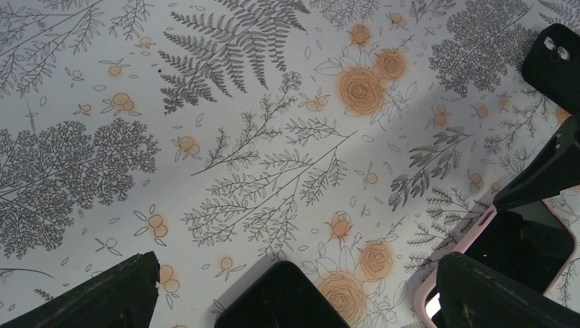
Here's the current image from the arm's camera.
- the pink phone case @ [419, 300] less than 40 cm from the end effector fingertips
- yes
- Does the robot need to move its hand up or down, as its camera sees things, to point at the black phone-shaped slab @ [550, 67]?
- up
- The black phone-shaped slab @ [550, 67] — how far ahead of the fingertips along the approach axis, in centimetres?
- 24.2 cm
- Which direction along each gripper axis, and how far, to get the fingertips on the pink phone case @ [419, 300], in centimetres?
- 9.5 cm right / 11.9 cm down / 8.9 cm forward
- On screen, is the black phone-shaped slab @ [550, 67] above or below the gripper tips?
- above
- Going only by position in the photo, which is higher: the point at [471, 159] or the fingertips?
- the point at [471, 159]
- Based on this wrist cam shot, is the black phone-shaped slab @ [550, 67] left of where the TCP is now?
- no
